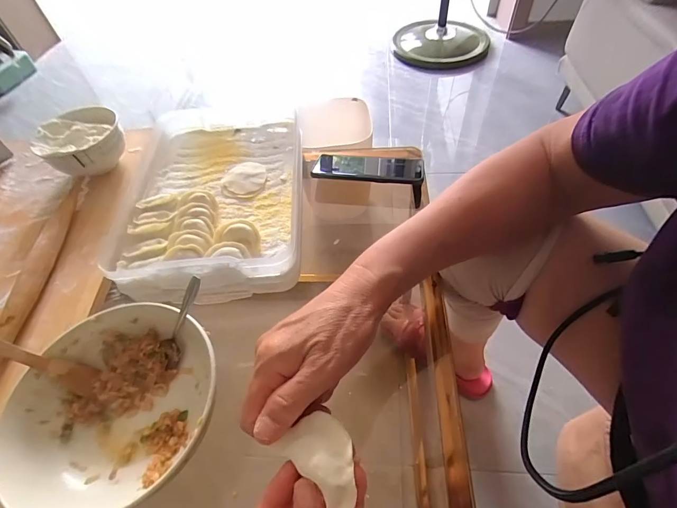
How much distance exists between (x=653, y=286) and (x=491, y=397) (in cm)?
58.3

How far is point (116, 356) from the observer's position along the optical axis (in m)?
0.377

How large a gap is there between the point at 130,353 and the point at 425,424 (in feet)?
1.835

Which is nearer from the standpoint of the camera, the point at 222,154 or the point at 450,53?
the point at 222,154

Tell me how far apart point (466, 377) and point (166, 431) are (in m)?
0.573

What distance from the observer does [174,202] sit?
0.489 m

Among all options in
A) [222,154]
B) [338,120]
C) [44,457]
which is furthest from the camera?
[338,120]

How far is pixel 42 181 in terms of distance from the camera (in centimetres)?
58.0

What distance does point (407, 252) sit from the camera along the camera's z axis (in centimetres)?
26.9

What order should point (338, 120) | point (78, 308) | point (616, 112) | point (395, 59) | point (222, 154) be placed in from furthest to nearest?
point (395, 59)
point (338, 120)
point (222, 154)
point (78, 308)
point (616, 112)

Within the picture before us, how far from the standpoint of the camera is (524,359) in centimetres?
75.8

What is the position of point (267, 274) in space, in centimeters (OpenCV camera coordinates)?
(-7.9, 2.3, 40.6)

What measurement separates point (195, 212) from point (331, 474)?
0.351m

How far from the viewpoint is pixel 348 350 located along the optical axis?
230mm

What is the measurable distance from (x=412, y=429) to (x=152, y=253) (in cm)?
56.5

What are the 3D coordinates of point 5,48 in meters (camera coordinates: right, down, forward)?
(-1.518, -0.934, 1.654)

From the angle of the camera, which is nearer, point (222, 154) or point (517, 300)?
point (517, 300)

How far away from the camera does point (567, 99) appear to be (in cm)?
135.7

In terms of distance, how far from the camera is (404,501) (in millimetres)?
649

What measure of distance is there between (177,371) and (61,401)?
0.109 m

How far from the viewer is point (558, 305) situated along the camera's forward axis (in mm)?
376

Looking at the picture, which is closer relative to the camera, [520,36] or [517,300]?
[517,300]

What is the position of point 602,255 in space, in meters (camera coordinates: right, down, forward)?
(0.256, 0.002, 0.353)
